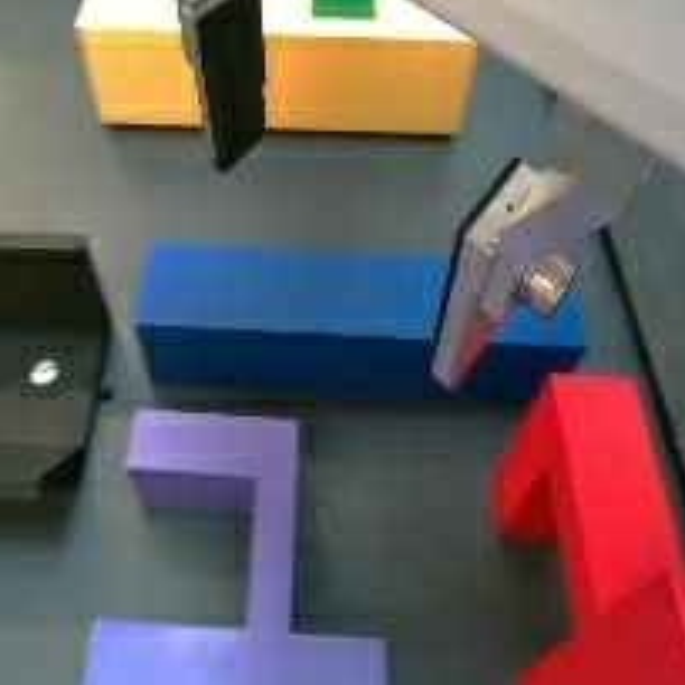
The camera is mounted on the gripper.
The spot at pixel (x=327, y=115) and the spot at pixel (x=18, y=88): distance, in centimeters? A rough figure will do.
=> 21
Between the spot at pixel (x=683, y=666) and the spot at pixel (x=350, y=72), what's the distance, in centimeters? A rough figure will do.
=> 27
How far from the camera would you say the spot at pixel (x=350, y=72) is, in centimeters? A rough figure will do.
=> 31
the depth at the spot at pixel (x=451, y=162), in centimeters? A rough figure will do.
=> 34
